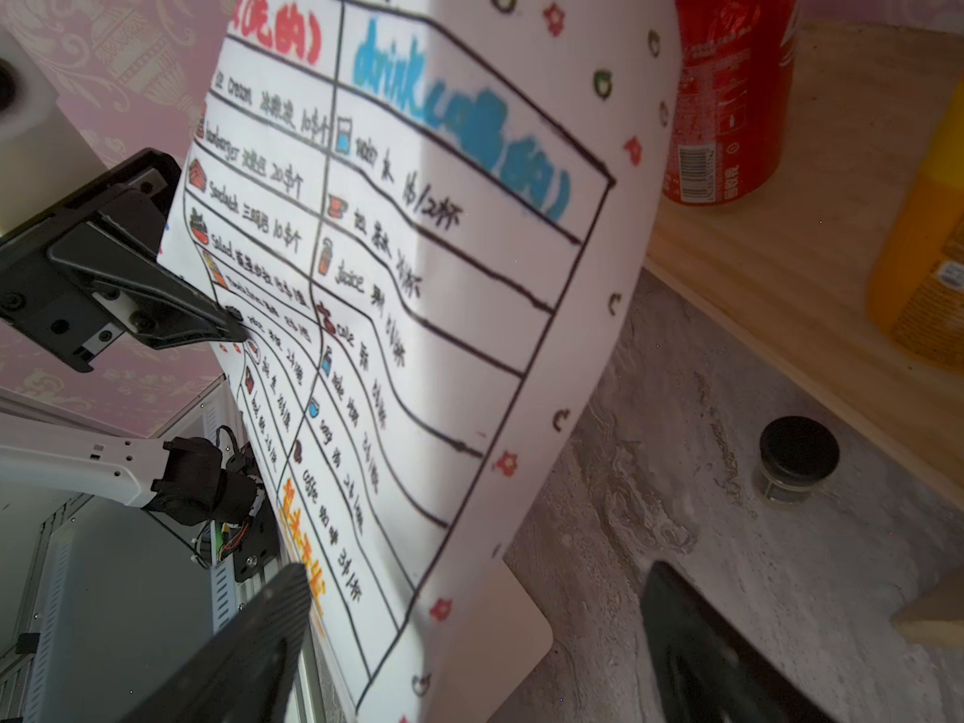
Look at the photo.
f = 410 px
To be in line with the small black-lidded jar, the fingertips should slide 21.2 centimetres to the right.
